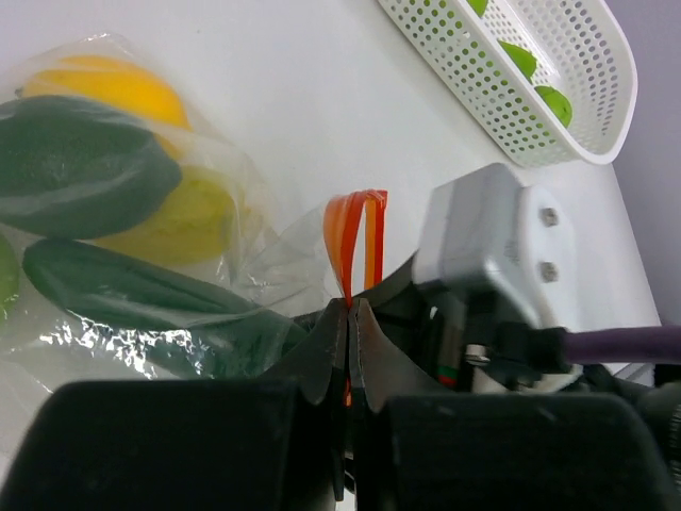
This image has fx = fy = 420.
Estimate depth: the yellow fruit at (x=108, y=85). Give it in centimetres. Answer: Close to 26.4 cm.
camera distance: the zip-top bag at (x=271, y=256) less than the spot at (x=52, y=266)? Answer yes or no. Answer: no
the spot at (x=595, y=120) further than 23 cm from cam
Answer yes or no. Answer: yes
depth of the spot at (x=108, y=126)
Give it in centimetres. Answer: I'd say 24.0 cm.
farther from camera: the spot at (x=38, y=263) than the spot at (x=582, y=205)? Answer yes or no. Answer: no
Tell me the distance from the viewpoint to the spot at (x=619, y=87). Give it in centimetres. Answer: Approximately 51.0 cm.
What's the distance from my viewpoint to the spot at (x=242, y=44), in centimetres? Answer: Estimated at 33.8 cm.
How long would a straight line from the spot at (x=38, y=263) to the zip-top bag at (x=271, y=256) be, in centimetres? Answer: That's roughly 14.6 cm.
